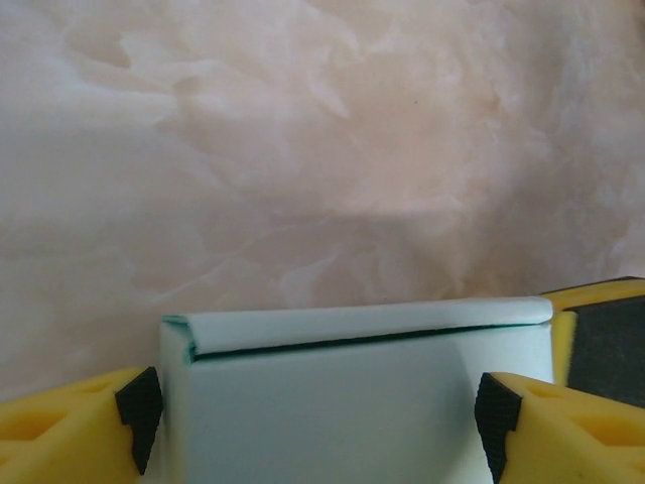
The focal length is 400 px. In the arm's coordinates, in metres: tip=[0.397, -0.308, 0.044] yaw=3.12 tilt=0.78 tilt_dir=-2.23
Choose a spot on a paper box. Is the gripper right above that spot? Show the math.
Paper box: at (353, 403)
Spot straight below the gripper: (319, 390)
Offset right in the image: about 0.000 m
Offset up in the image: about 0.000 m
Image right, in the arm's axes = (cos(yaw), sin(yaw)) = (cos(3.12), sin(3.12)) = (-1.000, 0.022)
Image up, in the arm's axes = (-sin(yaw), cos(yaw)) = (-0.022, -1.000)
Move = offset right * image right + offset up * image up = 0.000 * (-1.000, 0.022) + 0.000 * (-0.022, -1.000) = (0.000, 0.000) m
Target = tip + move = (0.397, -0.308) + (0.000, 0.000) = (0.397, -0.308) m
Distance to move = sqrt(0.000^2 + 0.000^2) = 0.000 m
Lined up (within 0.02 m)? 0.000 < 0.02, so yes
